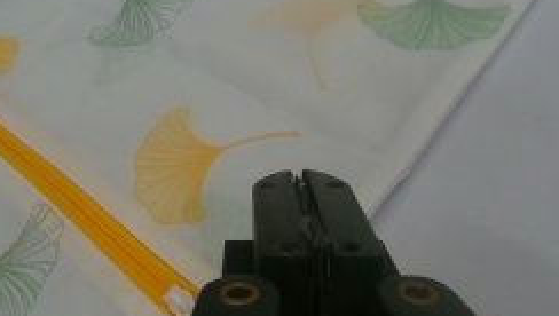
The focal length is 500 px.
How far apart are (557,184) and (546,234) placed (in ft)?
0.058

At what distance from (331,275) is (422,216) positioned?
89 millimetres

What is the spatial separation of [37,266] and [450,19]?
18.0 centimetres

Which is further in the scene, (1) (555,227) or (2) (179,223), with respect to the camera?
(2) (179,223)

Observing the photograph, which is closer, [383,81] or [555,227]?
[555,227]

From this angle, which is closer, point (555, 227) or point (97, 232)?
point (555, 227)

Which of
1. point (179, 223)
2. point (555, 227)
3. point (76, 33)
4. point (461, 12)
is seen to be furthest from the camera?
point (76, 33)

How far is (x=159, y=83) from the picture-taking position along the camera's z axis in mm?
213

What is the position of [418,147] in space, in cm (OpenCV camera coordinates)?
(4.6, -0.3, 17.0)

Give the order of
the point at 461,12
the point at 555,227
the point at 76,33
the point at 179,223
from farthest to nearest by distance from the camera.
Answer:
the point at 76,33
the point at 461,12
the point at 179,223
the point at 555,227

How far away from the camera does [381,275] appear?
3.00 inches

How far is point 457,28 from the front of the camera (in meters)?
0.196

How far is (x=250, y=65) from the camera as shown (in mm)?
207

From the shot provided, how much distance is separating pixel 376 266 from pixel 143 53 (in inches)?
7.07

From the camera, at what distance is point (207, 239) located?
16.5 cm

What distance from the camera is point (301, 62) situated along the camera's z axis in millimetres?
202

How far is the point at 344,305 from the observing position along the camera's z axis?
0.247 ft

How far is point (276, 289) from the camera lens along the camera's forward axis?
2.75 inches

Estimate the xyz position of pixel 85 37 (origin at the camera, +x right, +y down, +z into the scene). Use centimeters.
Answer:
(-9.4, -5.8, 24.0)

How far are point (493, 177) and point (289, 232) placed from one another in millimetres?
101

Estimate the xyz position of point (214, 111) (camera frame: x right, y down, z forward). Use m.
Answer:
(-0.026, -0.018, 0.198)

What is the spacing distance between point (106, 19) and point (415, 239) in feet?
0.596

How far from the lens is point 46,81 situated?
9.02 inches
